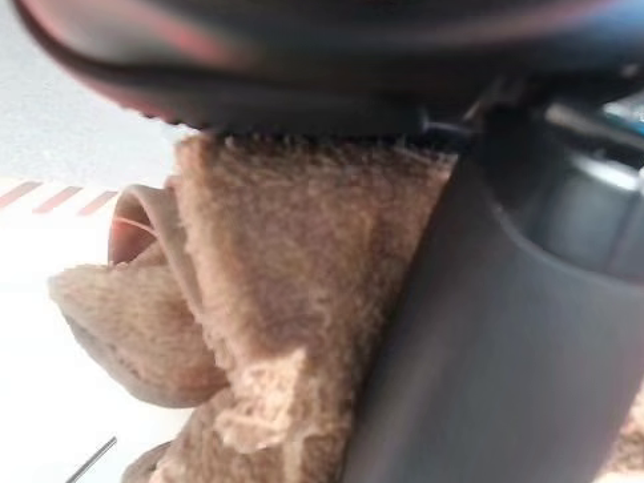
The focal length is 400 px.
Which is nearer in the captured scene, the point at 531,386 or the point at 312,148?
the point at 531,386

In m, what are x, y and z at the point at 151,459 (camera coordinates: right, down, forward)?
(-0.045, 0.058, 0.109)

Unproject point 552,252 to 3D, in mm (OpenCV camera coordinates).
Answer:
(37, 2, 61)

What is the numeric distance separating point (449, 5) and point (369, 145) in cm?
3.7

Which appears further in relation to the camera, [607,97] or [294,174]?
[294,174]

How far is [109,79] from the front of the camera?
0.069 meters

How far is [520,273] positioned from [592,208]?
1.5cm

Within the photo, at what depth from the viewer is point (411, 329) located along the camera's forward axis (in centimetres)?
7.8

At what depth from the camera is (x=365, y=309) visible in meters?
0.085

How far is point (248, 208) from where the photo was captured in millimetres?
85

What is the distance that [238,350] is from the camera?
8.5 centimetres

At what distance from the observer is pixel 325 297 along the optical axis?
8.3 centimetres

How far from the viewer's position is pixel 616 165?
55 millimetres

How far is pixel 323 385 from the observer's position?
8.3 cm

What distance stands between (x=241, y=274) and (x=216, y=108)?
0.032 meters

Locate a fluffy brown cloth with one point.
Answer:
[260,331]

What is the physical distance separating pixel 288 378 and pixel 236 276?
0.024 metres
